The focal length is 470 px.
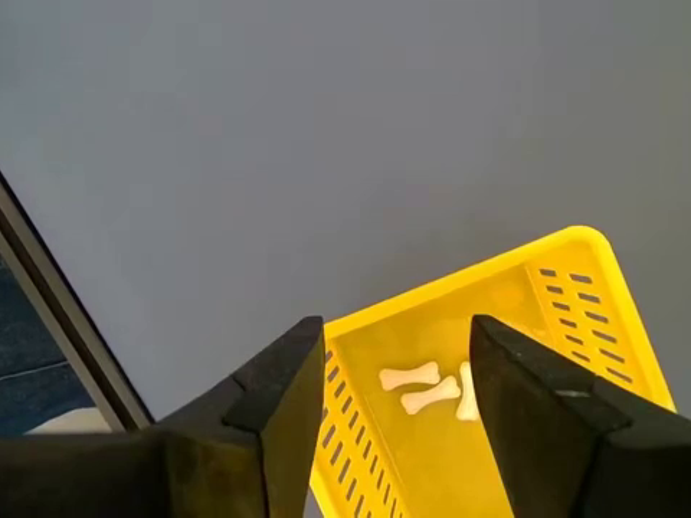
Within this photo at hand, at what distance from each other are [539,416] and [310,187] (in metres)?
0.14

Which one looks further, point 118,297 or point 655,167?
point 118,297

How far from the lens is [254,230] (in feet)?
0.67

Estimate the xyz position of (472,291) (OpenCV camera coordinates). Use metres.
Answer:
(0.053, 0.014, 0.194)

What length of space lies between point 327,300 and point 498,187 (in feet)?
0.28

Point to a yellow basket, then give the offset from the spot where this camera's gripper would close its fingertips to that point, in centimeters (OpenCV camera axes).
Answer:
[576,295], offset (6.7, -0.6, 5.1)

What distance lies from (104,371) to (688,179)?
0.877 ft

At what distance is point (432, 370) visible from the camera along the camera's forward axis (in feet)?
0.65

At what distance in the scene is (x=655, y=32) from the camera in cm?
17.3

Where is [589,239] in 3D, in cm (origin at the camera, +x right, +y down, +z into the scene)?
(7.1, -0.6, 13.3)

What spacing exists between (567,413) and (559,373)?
0.033 feet

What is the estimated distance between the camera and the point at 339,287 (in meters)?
0.20

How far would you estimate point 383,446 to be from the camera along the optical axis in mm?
210

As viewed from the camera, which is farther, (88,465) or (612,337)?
(612,337)

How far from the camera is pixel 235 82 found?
0.646 feet

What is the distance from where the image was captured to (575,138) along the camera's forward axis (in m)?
0.18

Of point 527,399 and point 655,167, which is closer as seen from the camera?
point 527,399

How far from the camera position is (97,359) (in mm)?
223
